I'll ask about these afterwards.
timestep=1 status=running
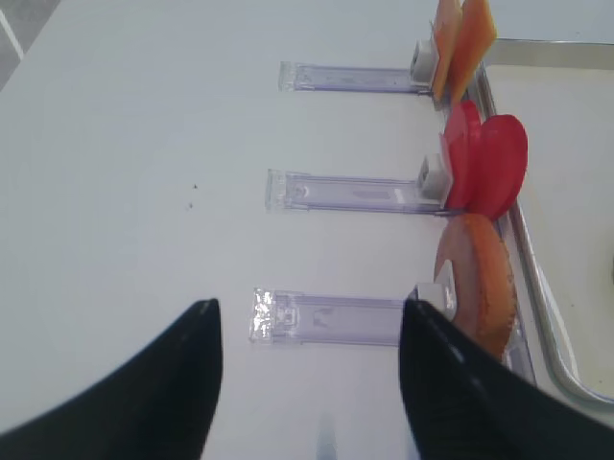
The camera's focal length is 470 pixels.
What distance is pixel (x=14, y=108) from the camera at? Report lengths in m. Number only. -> 0.456
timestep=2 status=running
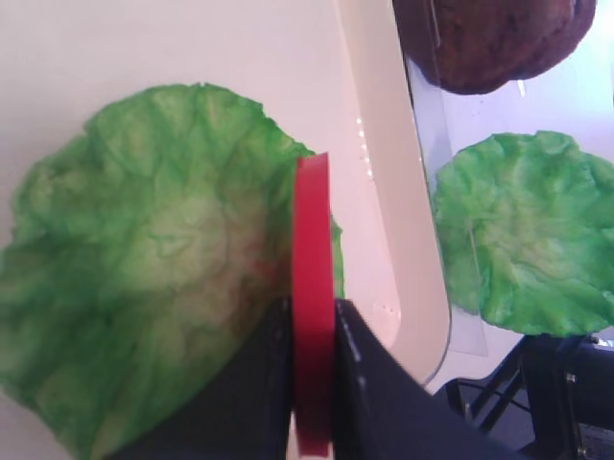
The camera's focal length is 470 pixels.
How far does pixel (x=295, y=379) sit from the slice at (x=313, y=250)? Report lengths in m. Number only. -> 0.027
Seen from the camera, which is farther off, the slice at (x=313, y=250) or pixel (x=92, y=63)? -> pixel (x=92, y=63)
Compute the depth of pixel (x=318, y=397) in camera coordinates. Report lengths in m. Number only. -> 0.100
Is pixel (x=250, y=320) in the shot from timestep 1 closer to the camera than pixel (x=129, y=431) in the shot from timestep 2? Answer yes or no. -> No
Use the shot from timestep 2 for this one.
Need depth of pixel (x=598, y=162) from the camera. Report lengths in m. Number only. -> 0.228
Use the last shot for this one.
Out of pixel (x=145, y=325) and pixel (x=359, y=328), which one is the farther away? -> pixel (x=145, y=325)
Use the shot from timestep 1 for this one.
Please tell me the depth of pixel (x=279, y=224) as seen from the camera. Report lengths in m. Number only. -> 0.379
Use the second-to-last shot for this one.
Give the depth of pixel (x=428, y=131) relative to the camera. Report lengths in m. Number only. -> 0.443
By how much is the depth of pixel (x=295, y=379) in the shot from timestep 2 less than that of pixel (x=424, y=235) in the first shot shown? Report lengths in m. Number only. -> 0.276
